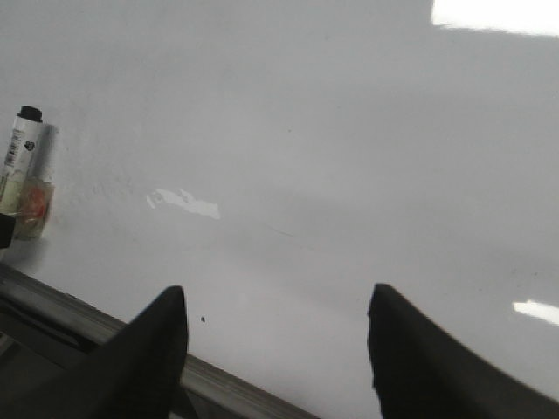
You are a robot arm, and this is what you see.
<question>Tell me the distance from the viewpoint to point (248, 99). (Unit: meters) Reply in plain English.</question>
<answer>It's about 0.255 meters away.</answer>
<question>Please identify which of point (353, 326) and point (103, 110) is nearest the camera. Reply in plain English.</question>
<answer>It's point (353, 326).</answer>
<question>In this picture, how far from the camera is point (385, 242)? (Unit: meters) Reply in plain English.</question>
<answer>Estimated at 0.226 meters.</answer>
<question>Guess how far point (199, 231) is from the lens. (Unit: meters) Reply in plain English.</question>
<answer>I'd estimate 0.266 meters.</answer>
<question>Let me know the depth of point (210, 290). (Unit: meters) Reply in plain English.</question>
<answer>Around 0.263 meters.</answer>
